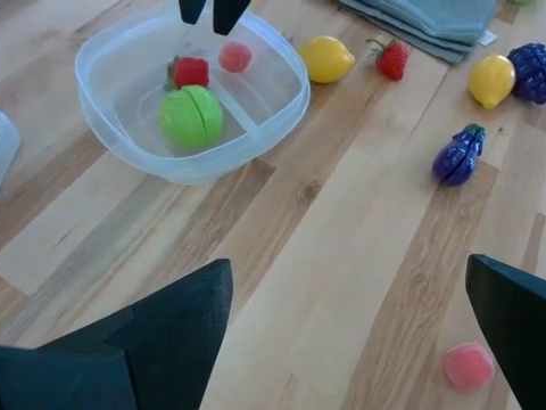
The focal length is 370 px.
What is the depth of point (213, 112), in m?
0.30
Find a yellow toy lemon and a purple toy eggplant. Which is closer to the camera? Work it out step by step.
Yellow toy lemon: pixel (490, 84), depth ≈ 36.5 cm
Purple toy eggplant: pixel (453, 169), depth ≈ 31.5 cm
Compare the depths: 31.5 < 36.5
Answer: purple toy eggplant
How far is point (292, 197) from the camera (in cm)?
31.5
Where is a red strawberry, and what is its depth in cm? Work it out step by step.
Position in the image: (393, 56)
Opposite edges: (387, 43), (387, 76)
Span in pixels = 76 - 43 = 33 px
True span ≈ 3.2 cm
Depth = focal length × true span / span in pixels = 370 × 3.2 / 33 = 35.9 cm
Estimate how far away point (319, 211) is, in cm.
31.2
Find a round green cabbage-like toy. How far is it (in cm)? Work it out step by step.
Position in the image: (190, 109)
Opposite edges: (159, 117), (222, 117)
Span in pixels = 222 - 159 = 63 px
True span ≈ 4.8 cm
Depth = focal length × true span / span in pixels = 370 × 4.8 / 63 = 28.2 cm
